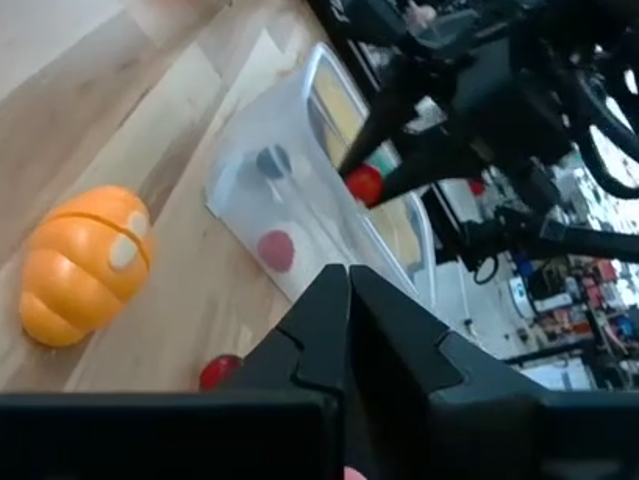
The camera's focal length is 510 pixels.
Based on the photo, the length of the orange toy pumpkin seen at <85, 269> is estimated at 6.5 cm.
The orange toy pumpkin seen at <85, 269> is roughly 4.2 cm across.
